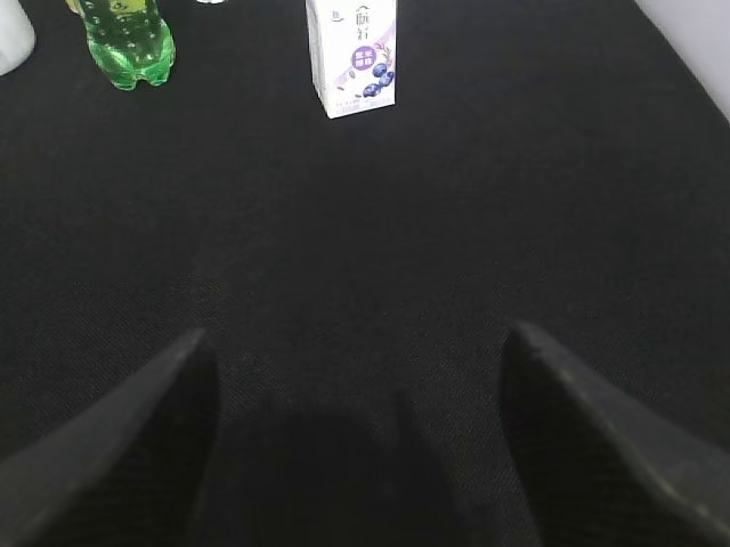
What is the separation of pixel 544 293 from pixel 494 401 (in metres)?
0.074

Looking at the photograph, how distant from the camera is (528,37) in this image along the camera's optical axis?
1.538 ft

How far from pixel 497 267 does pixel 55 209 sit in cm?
27.8

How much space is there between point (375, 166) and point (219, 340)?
0.156 meters

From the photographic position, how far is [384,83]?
39.7 centimetres

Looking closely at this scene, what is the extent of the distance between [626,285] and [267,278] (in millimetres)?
207

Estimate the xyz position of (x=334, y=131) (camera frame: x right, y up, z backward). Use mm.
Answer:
(-23, 87, -400)

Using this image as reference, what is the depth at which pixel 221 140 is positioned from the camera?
0.395m

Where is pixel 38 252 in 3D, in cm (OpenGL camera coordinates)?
(-19.6, 0.0, -33.6)

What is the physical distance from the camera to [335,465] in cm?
26.3

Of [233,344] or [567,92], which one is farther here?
[567,92]

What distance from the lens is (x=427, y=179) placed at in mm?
372

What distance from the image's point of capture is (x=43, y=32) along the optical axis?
18.67 inches

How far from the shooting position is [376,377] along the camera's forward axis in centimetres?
28.9

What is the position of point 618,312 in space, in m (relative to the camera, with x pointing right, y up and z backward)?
(0.139, -0.033, -0.312)

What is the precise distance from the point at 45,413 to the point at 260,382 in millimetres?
105

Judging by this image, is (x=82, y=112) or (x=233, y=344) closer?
(x=233, y=344)

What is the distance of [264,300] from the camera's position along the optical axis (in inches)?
12.48

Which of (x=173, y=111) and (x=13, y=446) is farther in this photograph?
(x=173, y=111)

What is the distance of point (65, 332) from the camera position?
305 millimetres

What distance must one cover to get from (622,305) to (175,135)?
312mm
